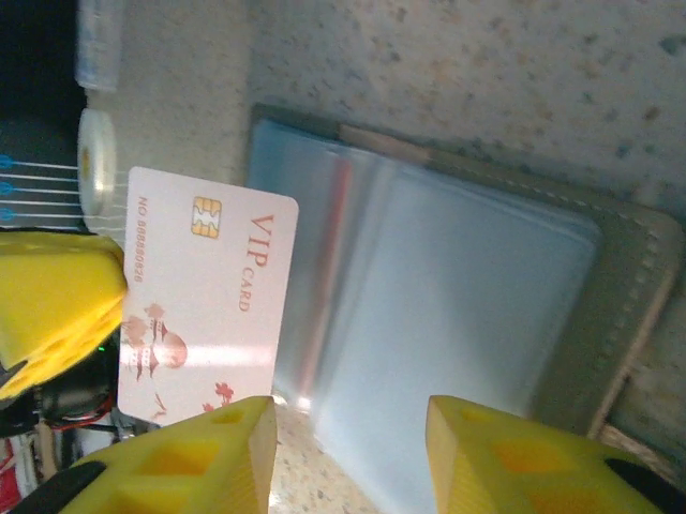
how far the flat grey fold-open card holder @ x=462, y=321 from the whitish-pink plastic card @ x=204, y=300
Answer in millimeters. Just the number.
Answer: 77
At what distance from the camera does the whitish-pink plastic card @ x=204, y=300 appear (millimeters)? Just the number.
Answer: 129
How far away from the viewer does the flat grey fold-open card holder @ x=462, y=321 sit (millimeters)? Just the number.
Answer: 99
Could you tell me how far apart the surface at x=205, y=477 and the surface at x=608, y=120 really are (millimeters)? Just the number.
Answer: 95
